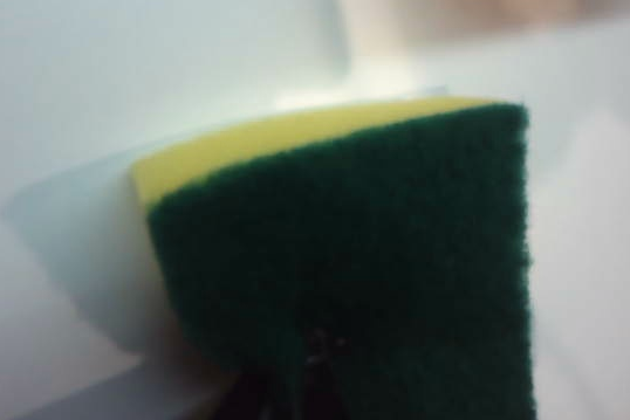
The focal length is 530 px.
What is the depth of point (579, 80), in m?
0.159
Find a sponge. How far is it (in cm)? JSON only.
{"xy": [360, 225], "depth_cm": 8.3}
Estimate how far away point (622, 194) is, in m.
0.170
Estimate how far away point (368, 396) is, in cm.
8.8
